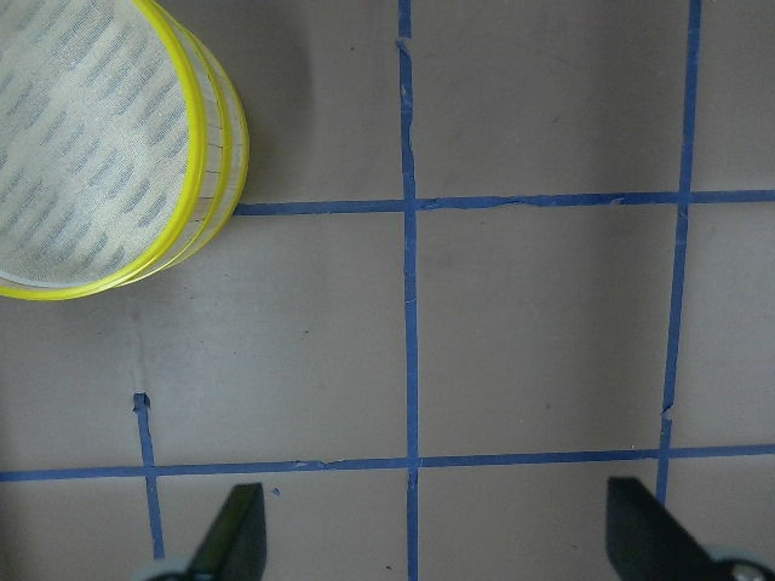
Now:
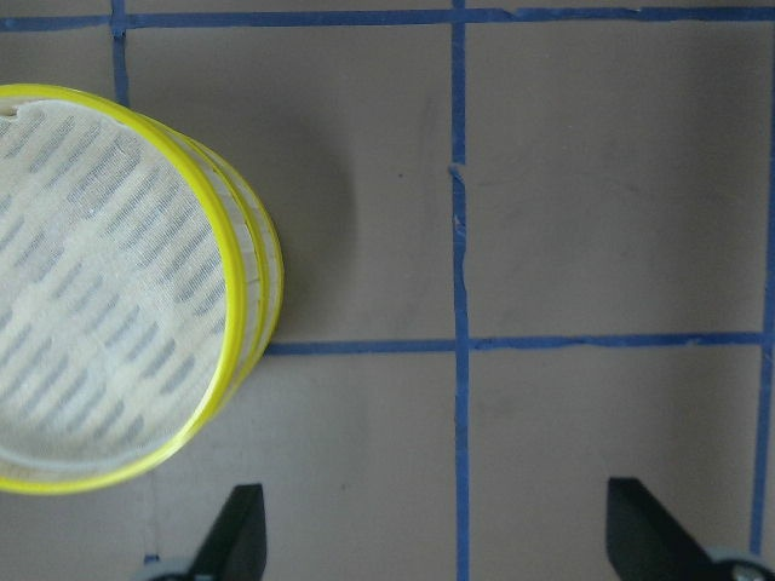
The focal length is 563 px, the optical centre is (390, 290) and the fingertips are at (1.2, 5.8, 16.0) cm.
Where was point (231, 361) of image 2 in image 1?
[193, 194]
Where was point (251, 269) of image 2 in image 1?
[213, 116]
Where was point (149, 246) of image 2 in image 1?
[124, 95]
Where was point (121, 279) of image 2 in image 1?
[101, 124]
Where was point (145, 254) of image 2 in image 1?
[121, 102]
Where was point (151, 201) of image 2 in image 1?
[125, 54]
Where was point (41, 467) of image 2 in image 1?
[38, 286]
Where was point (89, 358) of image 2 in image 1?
[75, 196]
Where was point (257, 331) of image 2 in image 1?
[221, 176]
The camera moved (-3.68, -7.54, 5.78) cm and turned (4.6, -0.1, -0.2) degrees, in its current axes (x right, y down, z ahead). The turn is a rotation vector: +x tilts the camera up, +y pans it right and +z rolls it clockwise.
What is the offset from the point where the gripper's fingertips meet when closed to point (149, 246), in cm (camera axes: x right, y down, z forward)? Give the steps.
Same point in image 1: (124, 95)
Lens distortion: small
Corrected for the turn = (124, 95) rotated by (-4.6, 0.1, 0.2) degrees = (132, 144)
Shift in y = 144 − 246 = -102 px
Pixels from centre = 144 − 290 = -146 px
Depth = (focal length × move down − pixels from centre × move ahead) ÷ shift = (563 × (-7.54) − (-146) × 5.78) ÷ (-102) = (-4245.02 − (-843.88)) ÷ (-102) = -3401.14 ÷ (-102) = 33.3 cm
Right of the camera = (x − centre x) × depth ÷ focal length = (149 − 390) × 33.3 ÷ 563 = -14.3 cm
Down from the camera = (y − centre y) × depth ÷ focal length = (246 − 290) × 33.3 ÷ 563 = -2.6 cm
From the fingertips = (right, down, depth) − fingertips = (-14.3, -2.6, 33.3) − (1.2, 5.8, 16.0) = (-15.5, -8.4, 17.3) cm
Is that point where the fingertips would close? no
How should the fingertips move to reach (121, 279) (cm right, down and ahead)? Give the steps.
Same point in image 1: (101, 124)
Lens distortion: small
Corrected for the turn = (101, 124) rotated by (-4.6, 0.1, 0.2) degrees = (109, 171)
Shift in y = 171 − 279 = -108 px
Pixels from centre = 171 − 290 = -119 px
Depth = (focal length × move down − pixels from centre × move ahead) ÷ shift = (563 × (-7.54) − (-119) × 5.78) ÷ (-108) = (-4245.02 − (-687.82)) ÷ (-108) = -3557.2 ÷ (-108) = 32.9 cm
Right of the camera = (x − centre x) × depth ÷ focal length = (121 − 390) × 32.9 ÷ 563 = -15.7 cm
Down from the camera = (y − centre y) × depth ÷ focal length = (279 − 290) × 32.9 ÷ 563 = -0.6 cm
From the fingertips = (right, down, depth) − fingertips = (-15.7, -0.6, 32.9) − (1.2, 5.8, 16.0) = (-16.9, -6.4, 16.9) cm
Is that point where the fingertips would close? no
